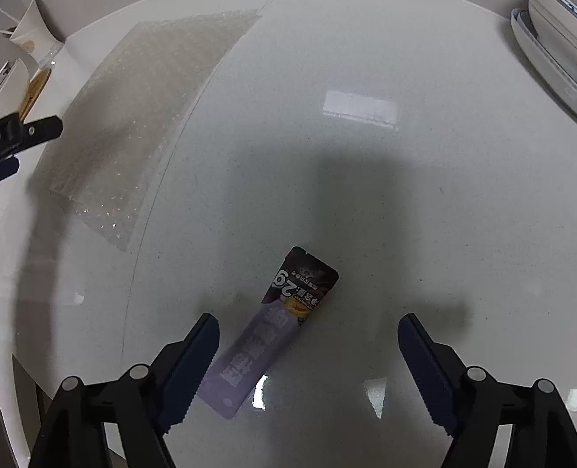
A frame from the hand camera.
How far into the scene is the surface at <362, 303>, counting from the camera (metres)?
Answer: 0.129 m
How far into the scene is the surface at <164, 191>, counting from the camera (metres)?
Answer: 0.160 m
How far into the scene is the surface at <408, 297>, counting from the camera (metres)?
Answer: 0.126 m
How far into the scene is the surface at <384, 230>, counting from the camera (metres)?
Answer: 0.136 m
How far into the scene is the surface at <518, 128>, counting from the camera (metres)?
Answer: 0.140 m
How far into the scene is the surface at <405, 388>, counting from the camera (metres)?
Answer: 0.114 m
